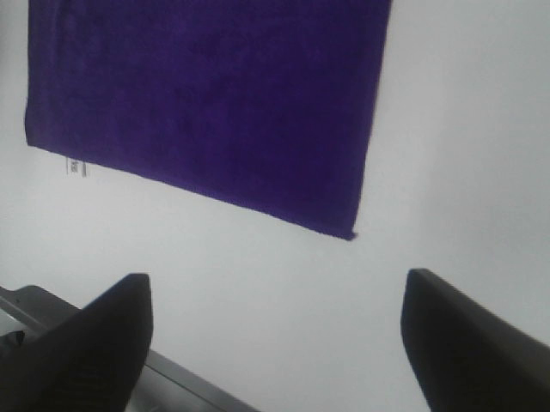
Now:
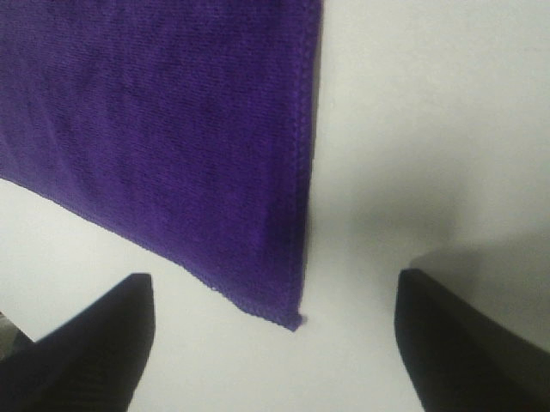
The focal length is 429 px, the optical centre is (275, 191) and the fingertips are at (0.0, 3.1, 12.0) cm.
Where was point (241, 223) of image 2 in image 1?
[318, 178]
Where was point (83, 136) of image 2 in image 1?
[202, 131]
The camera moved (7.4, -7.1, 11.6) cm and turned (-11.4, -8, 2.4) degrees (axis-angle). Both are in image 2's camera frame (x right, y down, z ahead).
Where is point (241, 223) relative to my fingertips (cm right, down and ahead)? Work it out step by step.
Same point in image 1: (318, 178)
Lens distortion: small
Corrected for the turn = (318, 178) rotated by (11.4, 8, -2.4) degrees = (380, 86)
Parallax in x = 380 − 241 = 139 px
Pixels from centre = 380 − 275 = 105 px
Depth = (focal length × move right − pixels from centre × move ahead) ÷ parallax = (429 × 7.4 − 105 × 11.6) ÷ 139 = (3174.6 − 1218) ÷ 139 = 1956.6 ÷ 139 = 14.1 cm
Right of the camera = (x − centre x) × depth ÷ focal length = (241 − 275) × 14.1 ÷ 429 = -1.1 cm
Down from the camera = (y − centre y) × depth ÷ focal length = (223 − 191) × 14.1 ÷ 429 = 1.1 cm
Offset = (right, down, depth) − fingertips = (-1.1, 1.1, 14.1) − (0.0, 3.1, 12.0) = (-1.1, -2.0, 2.1) cm
If I closed now, would that point be between the fingertips? no
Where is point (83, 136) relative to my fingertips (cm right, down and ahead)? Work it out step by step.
Same point in image 1: (202, 131)
Lens distortion: small
Corrected for the turn = (202, 131) rotated by (11.4, 8, -2.4) degrees = (256, 44)
Parallax in x = 256 − 83 = 173 px
Pixels from centre = 256 − 275 = -19 px
Depth = (focal length × move right − pixels from centre × move ahead) ÷ parallax = (429 × 7.4 − (-19) × 11.6) ÷ 173 = (3174.6 − (-220.4)) ÷ 173 = 3395 ÷ 173 = 19.6 cm
Right of the camera = (x − centre x) × depth ÷ focal length = (83 − 275) × 19.6 ÷ 429 = -8.8 cm
Down from the camera = (y − centre y) × depth ÷ focal length = (136 − 191) × 19.6 ÷ 429 = -2.5 cm
Offset = (right, down, depth) − fingertips = (-8.8, -2.5, 19.6) − (0.0, 3.1, 12.0) = (-8.8, -5.6, 7.6) cm
If I closed now, would that point be between the fingertips? no
